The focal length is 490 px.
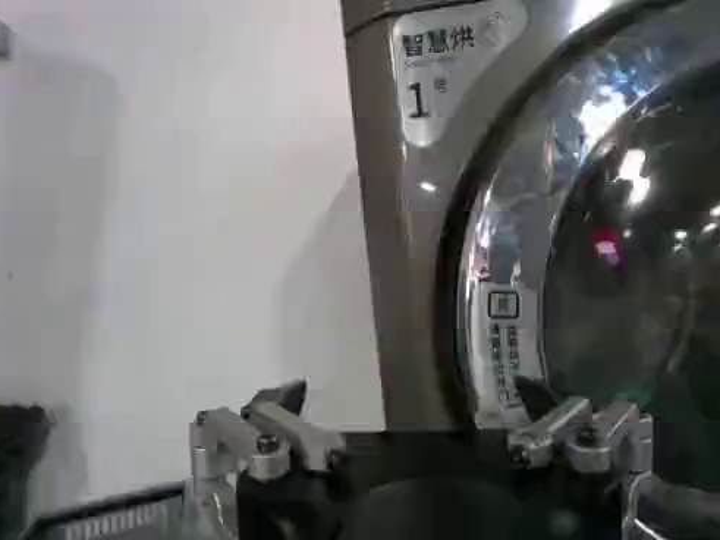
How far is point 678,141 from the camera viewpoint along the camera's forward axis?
0.423 meters

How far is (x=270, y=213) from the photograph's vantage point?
1190mm

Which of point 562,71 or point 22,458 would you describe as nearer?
point 562,71

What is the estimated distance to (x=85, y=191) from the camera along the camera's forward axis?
125.3 centimetres

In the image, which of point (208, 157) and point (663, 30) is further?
point (208, 157)

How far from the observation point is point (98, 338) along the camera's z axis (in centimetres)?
122.6

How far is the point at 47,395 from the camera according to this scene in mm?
1233

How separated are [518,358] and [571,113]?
21.6 centimetres

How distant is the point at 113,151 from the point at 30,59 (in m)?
0.339

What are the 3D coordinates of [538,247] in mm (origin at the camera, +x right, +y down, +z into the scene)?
(153, -19, 403)

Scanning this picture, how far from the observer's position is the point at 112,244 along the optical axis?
1237 millimetres

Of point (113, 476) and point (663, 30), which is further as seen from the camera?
point (113, 476)

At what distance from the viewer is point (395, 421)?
471mm

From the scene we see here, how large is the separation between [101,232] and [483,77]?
1112mm

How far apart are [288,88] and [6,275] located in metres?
0.850

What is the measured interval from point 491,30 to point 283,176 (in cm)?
82.5

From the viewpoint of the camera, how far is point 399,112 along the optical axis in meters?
0.439

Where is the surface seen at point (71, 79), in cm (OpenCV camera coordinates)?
(-73.5, -48.5, 127.6)

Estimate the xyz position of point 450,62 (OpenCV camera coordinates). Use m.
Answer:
(0.082, -0.186, 0.429)

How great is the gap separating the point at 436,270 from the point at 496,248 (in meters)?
0.062

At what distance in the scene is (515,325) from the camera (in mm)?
402
